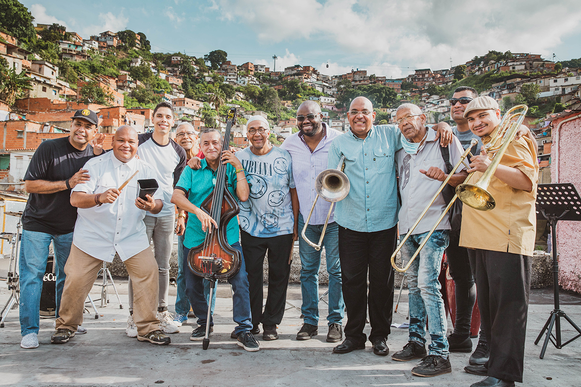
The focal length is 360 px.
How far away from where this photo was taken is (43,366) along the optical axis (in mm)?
2963

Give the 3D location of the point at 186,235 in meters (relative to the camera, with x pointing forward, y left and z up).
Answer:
(3.79, 1.08, -0.44)

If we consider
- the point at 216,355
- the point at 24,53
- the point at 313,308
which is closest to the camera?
the point at 216,355

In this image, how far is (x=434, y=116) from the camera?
76.6m

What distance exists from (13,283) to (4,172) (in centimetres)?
3734

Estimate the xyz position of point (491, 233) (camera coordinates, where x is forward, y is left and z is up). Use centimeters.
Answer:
(275, -152, -30)

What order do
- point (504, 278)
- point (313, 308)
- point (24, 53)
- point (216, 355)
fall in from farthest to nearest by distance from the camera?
point (24, 53) → point (313, 308) → point (216, 355) → point (504, 278)

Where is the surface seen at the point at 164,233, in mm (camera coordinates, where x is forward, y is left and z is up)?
(4234, 1467, -470)

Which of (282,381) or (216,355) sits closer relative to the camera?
(282,381)

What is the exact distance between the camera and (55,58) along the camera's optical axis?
62.5 meters

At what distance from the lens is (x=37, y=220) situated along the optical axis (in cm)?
365

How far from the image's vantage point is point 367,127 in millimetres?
3600

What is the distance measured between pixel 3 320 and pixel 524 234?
5.20m

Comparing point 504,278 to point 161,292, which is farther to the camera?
point 161,292

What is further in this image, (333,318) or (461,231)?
(333,318)

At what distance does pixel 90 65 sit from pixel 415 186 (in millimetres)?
86507

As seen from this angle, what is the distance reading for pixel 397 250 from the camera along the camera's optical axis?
3.00 metres

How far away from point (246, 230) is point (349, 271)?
1.15m

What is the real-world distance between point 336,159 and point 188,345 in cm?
233

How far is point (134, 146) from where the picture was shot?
3.81 metres

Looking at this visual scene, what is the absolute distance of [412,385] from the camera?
2.70 meters

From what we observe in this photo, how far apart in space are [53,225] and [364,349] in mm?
3352

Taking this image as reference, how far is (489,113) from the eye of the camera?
2.87 metres
